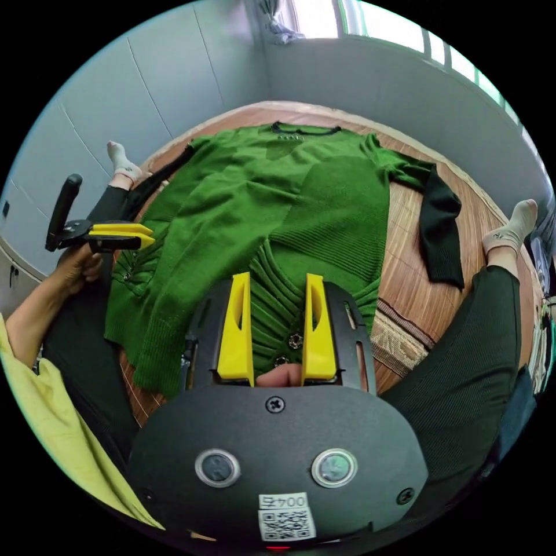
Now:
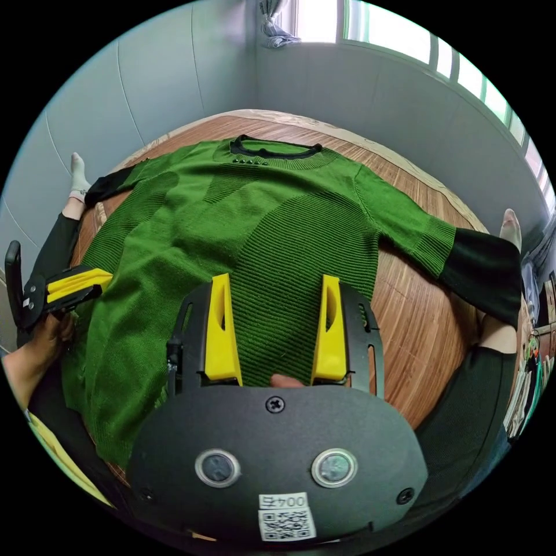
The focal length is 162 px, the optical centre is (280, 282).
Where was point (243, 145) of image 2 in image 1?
[280, 127]
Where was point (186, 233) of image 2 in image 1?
[259, 174]
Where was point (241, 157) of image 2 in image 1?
[283, 135]
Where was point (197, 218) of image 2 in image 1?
[265, 167]
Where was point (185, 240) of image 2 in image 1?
[260, 177]
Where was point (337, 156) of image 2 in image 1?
[354, 134]
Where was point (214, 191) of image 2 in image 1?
[271, 154]
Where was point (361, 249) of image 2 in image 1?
[377, 183]
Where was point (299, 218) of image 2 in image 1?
[335, 167]
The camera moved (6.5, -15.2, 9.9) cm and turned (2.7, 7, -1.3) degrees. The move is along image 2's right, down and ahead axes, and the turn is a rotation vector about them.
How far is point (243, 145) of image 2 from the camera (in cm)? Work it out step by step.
Match in image 1: (280, 127)
Lens distortion: too large to triangulate
Depth by eye ~ 36.6 cm
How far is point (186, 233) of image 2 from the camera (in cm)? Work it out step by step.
Match in image 1: (259, 174)
Lens distortion: too large to triangulate
Depth by eye ~ 21.9 cm
